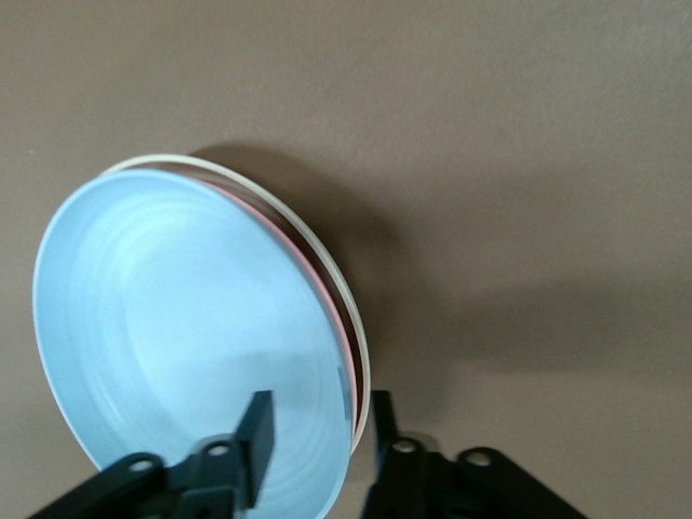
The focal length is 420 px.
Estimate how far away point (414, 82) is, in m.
0.164
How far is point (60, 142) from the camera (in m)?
0.242
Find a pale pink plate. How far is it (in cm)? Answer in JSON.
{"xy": [316, 274], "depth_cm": 16.9}
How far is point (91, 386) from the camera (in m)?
0.224
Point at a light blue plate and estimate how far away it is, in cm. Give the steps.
Position in the image: (185, 325)
Edge pixels: (34, 276), (370, 385)
Apparent span = √((370 − 34)² + (385 − 276)²) = 353 px
True span ≈ 16.7 cm
Depth = focal length × true span / apparent span = 420 × 16.7 / 353 = 19.9 cm
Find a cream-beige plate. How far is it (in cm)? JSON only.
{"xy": [346, 297], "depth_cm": 18.3}
